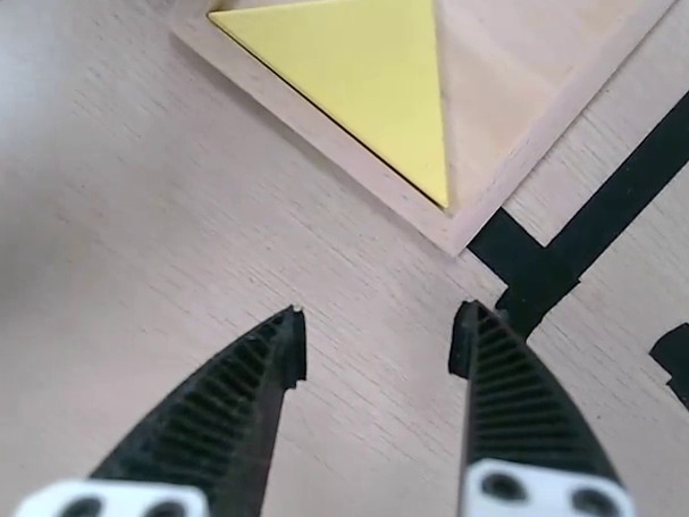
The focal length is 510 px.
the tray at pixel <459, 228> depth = 18.3 cm.
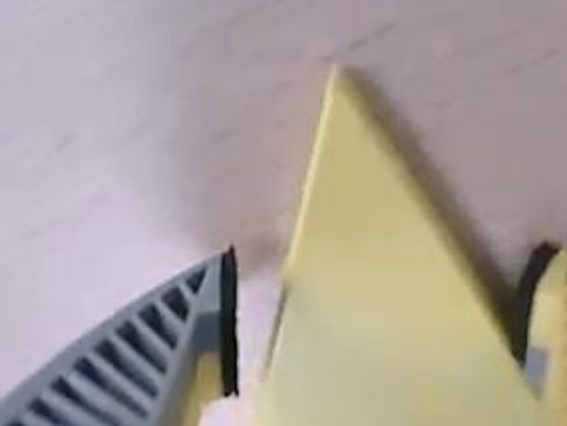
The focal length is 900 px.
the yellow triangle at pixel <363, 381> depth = 13.7 cm.
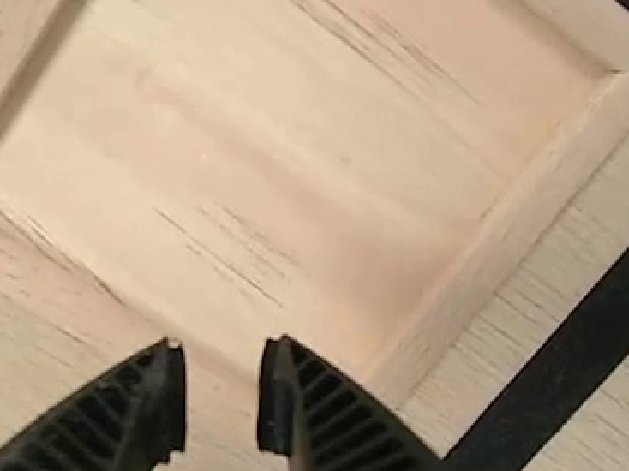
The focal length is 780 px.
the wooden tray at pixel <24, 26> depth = 15.4 cm.
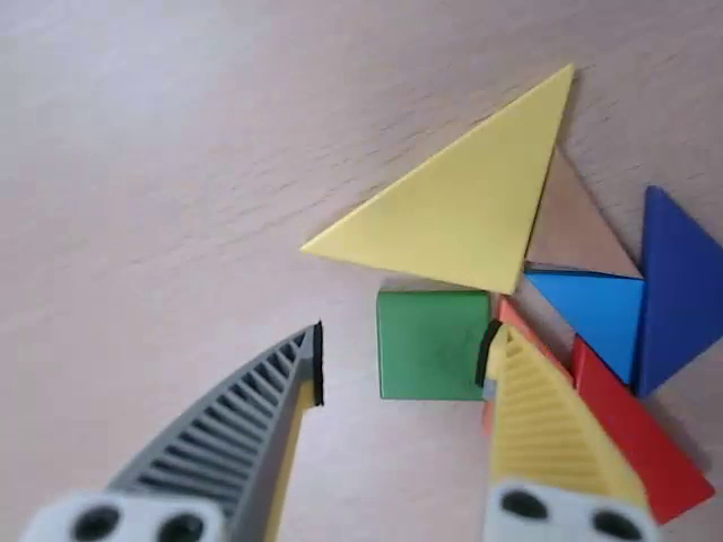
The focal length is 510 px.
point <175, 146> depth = 15.8 cm.
